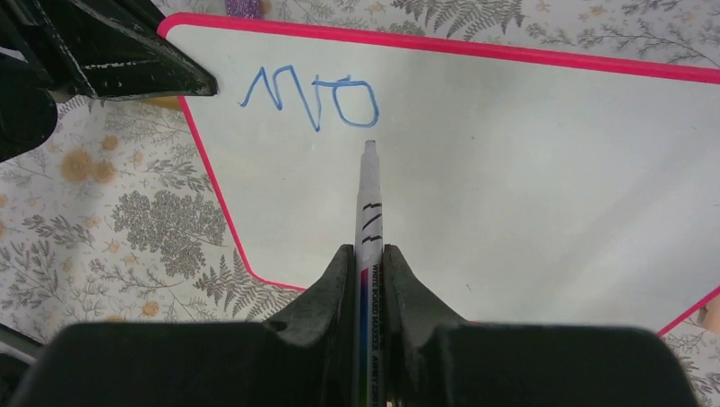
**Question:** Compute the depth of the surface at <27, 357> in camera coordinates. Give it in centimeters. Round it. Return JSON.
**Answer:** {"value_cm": 50}

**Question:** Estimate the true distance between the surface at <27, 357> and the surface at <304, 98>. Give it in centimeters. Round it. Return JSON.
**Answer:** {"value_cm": 53}

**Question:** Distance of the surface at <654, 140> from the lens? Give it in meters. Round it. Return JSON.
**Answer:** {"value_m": 0.22}

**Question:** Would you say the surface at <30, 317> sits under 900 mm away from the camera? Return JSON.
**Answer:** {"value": true}

